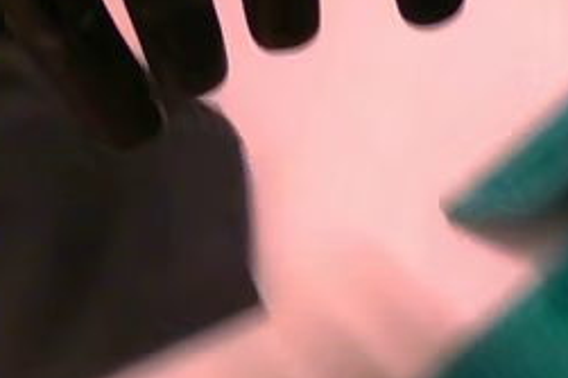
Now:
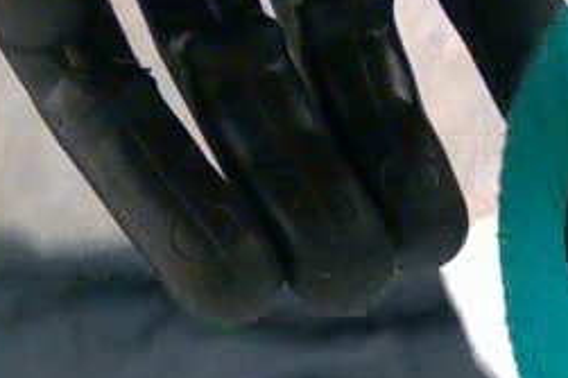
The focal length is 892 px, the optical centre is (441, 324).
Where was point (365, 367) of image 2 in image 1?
out of view
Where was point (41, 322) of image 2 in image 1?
out of view
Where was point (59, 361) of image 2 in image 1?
out of view
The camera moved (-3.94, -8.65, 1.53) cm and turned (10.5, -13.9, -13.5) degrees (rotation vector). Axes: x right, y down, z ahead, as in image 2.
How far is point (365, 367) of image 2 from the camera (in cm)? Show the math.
In image 1: out of view, so can't triangulate
Estimated depth: about 38.5 cm
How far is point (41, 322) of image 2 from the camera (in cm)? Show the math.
In image 1: out of view, so can't triangulate
Estimated depth: about 39.5 cm
